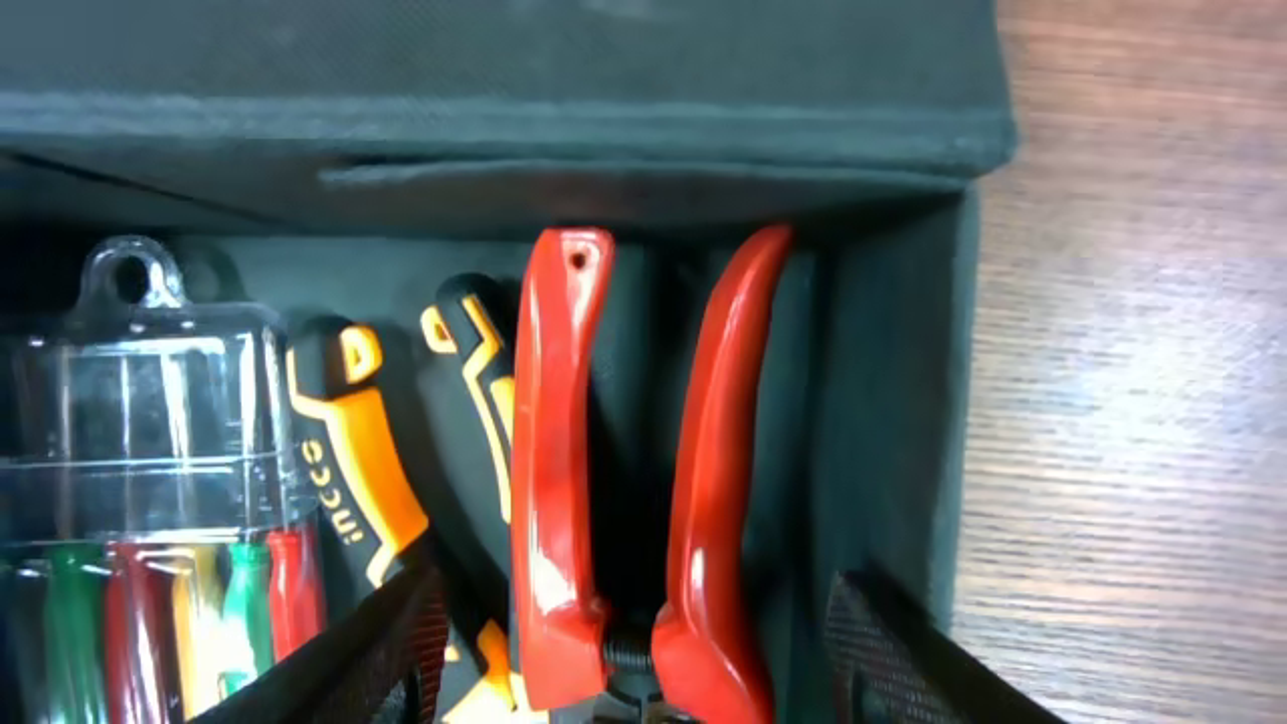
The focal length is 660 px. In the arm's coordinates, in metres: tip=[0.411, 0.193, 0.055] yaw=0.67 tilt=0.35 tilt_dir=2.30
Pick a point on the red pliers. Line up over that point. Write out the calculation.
Red pliers: at (708, 666)
Where the gripper would land: (641, 518)
Offset right in the image ≈ 0.012 m
Offset up in the image ≈ -0.017 m
Image right, in the arm's axes = (cos(yaw), sin(yaw)) = (cos(0.67), sin(0.67)) = (0.784, 0.621)
Image up, in the arm's axes = (-sin(yaw), cos(yaw)) = (-0.621, 0.784)
Move = offset right × image right + offset up × image up = 0.012 × (0.784, 0.621) + (-0.017) × (-0.621, 0.784) = (0.020, -0.006) m
Target = tip + move = (0.411, 0.193) + (0.020, -0.006) = (0.431, 0.187) m
Distance to move = √(0.020² + (-0.006)²) = 0.021 m
Already lined up (within 0.02 m)? 0.021 ≥ 0.02, so no
